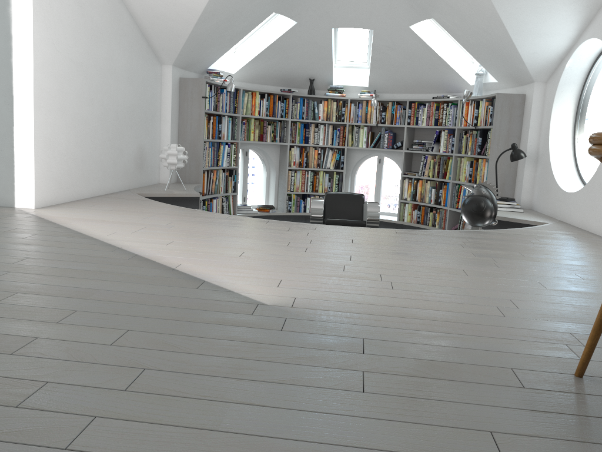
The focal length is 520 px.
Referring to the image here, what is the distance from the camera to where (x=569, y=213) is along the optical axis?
5.11 meters

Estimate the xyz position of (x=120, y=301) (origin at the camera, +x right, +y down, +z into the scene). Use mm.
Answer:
(-705, 354, 2039)

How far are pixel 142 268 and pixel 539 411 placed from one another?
185 centimetres

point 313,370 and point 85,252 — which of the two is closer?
point 313,370

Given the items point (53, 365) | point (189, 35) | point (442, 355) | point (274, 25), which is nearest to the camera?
point (53, 365)

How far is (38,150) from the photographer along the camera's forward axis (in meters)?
4.10

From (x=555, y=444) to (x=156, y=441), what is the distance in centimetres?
91

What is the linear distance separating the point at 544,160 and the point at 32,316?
220 inches

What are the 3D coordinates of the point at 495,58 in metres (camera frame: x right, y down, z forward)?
(2.32, -1.80, 6.20)

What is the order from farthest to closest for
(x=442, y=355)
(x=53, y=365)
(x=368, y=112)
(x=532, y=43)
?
(x=368, y=112) > (x=532, y=43) > (x=442, y=355) > (x=53, y=365)

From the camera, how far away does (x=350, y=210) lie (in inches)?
260

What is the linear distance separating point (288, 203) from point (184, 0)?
387cm

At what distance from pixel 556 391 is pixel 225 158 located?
639cm

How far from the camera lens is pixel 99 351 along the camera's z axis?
1572mm

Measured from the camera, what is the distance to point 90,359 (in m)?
1.51

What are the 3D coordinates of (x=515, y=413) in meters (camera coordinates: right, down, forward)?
(0.56, 0.52, 1.35)

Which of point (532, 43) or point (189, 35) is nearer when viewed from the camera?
point (532, 43)

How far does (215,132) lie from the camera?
724cm

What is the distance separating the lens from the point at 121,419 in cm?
121

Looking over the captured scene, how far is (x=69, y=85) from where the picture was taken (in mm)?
4464

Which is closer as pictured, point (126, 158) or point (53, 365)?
point (53, 365)

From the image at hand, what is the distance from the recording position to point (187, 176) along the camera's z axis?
22.6 feet

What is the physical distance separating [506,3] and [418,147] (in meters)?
3.27
